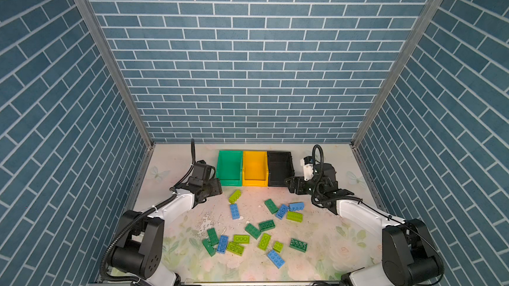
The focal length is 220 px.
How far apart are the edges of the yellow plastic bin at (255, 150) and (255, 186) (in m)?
0.192
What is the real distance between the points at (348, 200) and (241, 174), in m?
0.502
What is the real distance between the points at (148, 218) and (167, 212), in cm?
4.7
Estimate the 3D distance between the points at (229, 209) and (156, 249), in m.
0.515
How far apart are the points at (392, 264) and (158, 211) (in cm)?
53.3
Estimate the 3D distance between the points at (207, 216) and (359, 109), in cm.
91.7
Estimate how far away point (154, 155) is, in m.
1.183
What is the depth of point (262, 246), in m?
0.867
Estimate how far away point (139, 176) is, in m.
1.148
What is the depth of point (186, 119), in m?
1.137
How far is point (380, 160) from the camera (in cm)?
105.6
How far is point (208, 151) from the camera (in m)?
1.201
